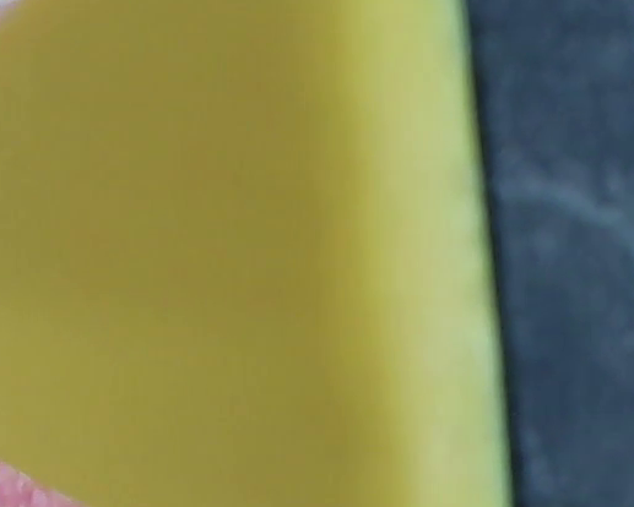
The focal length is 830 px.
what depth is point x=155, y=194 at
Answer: About 3 cm.
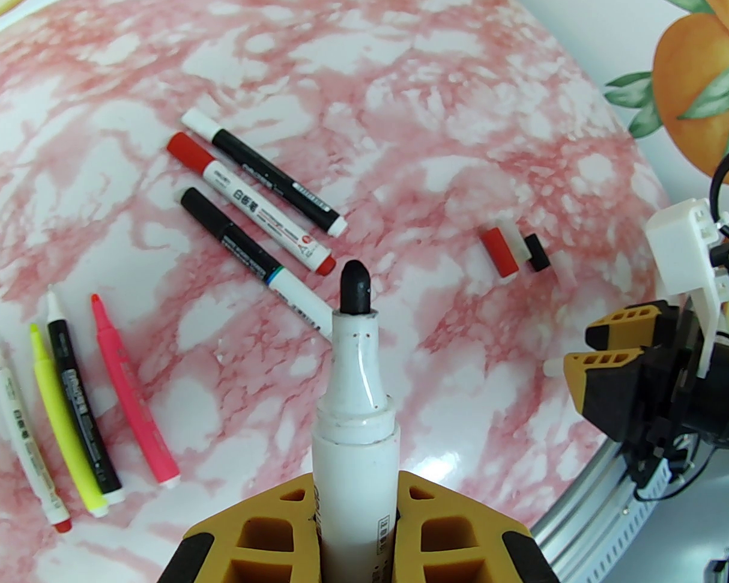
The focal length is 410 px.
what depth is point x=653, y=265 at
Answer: About 40 cm.
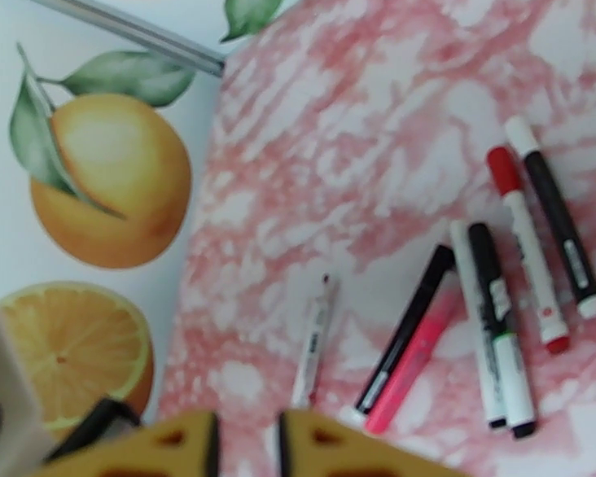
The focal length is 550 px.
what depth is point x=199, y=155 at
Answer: About 89 cm.
